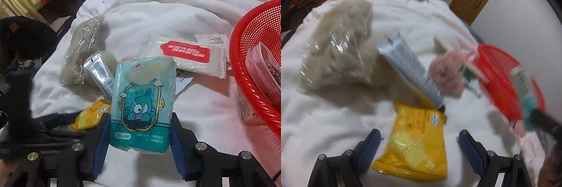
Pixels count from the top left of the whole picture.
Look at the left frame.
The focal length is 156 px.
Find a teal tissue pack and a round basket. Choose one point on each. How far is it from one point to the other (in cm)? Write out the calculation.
Teal tissue pack: pixel (142, 101), depth ~ 11.4 cm
Round basket: pixel (270, 116), depth ~ 10.6 cm
Offset in the image plane ~ 12.4 cm
Depth offset = 11.4 - 10.6 = 0.8 cm
Distance = sqrt(offset in the image plane**2 + depth offset**2) = sqrt(12.4**2 + 0.8**2) = 12.4 cm
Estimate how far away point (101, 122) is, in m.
0.108
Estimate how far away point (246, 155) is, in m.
0.064
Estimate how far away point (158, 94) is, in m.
0.113
